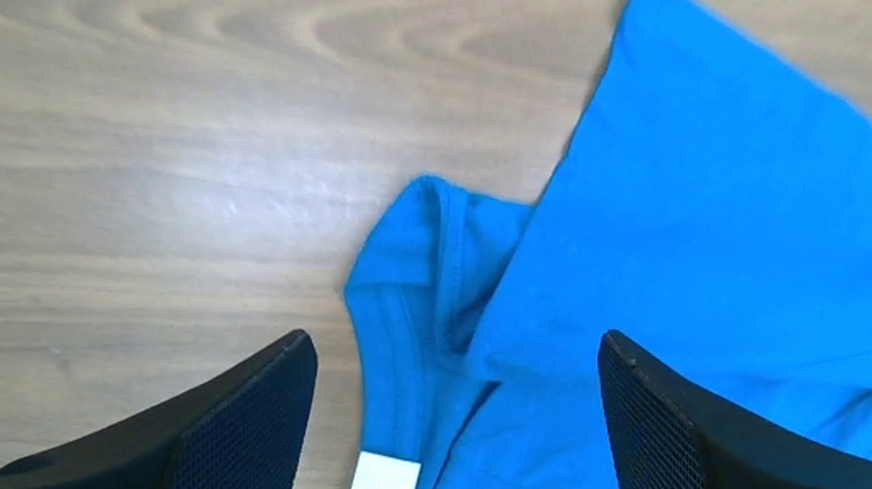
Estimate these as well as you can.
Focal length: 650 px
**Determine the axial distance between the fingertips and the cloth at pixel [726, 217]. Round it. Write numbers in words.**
Four inches

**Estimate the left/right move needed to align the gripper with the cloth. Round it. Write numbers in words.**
Four inches right

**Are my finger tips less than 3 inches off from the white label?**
No

